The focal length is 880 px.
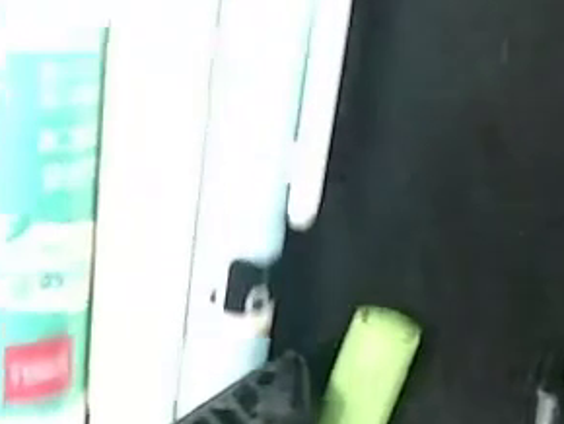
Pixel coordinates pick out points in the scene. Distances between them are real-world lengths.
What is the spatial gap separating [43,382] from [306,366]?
3.5cm

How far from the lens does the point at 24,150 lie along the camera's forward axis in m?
0.101

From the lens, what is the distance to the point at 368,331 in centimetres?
11.6

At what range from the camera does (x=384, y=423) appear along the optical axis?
122 mm

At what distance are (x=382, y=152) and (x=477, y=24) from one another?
19mm

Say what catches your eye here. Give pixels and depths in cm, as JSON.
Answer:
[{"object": "green pen", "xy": [364, 374], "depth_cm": 11.8}]

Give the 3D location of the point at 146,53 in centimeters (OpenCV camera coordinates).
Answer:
(-1.5, -1.8, 10.5)

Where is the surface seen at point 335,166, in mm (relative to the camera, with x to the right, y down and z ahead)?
(7, -6, 112)

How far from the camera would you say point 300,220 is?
0.114 meters

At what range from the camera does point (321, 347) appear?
122 millimetres

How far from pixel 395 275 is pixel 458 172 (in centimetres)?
1.6

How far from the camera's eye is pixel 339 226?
11.4 centimetres

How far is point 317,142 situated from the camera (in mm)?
109

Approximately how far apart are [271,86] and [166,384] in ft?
0.147

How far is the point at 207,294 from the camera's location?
11.6cm
